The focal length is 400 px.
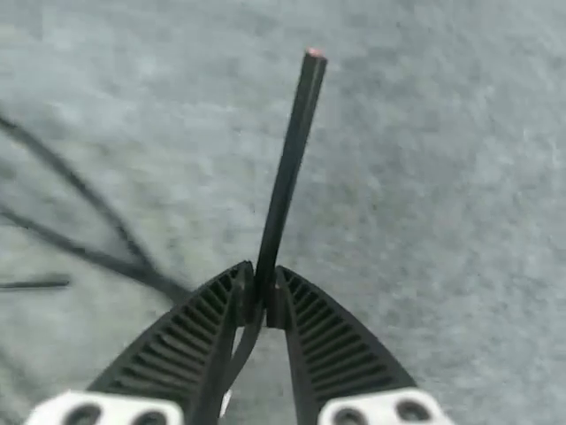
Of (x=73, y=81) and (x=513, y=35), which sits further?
(x=513, y=35)

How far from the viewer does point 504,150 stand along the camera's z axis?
195 mm

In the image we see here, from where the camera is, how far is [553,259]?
0.202 m

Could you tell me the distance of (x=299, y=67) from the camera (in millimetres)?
177

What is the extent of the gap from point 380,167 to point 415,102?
3.5cm

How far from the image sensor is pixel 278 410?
182 mm

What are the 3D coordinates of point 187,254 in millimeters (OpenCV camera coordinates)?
(-45, 18, 173)

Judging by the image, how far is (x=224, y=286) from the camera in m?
0.116

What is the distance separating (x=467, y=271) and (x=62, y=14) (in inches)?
8.32

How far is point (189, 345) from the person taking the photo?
9.2cm

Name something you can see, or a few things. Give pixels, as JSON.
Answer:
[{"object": "black cord", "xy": [288, 168]}]

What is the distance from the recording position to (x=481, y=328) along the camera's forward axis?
0.198 metres

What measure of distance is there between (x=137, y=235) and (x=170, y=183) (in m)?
0.026

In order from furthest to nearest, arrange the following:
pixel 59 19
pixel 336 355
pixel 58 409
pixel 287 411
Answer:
pixel 287 411 > pixel 59 19 > pixel 336 355 > pixel 58 409

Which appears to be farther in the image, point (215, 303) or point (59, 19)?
point (59, 19)

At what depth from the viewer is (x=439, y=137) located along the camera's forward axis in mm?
189

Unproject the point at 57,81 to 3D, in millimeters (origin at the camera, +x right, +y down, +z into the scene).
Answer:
(-95, -53, 161)

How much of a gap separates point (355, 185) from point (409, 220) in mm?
31
